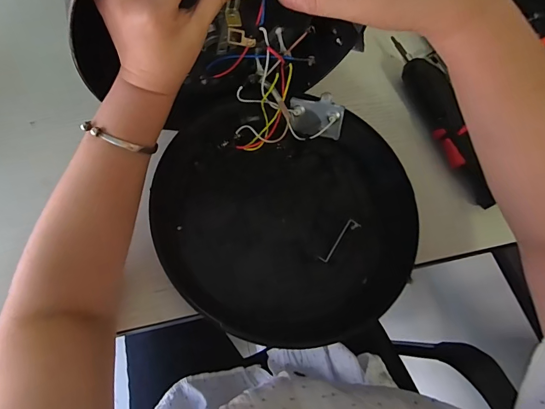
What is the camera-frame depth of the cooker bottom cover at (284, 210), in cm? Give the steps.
Edges: (149, 223), (418, 223)
Actual size across the view: about 27.2 cm
Apparent size = 418 - 149 = 269 px
Focal length: about 360 px
Distance = focal length * actual size / apparent size = 360 * 27.2 / 269 = 36.4 cm
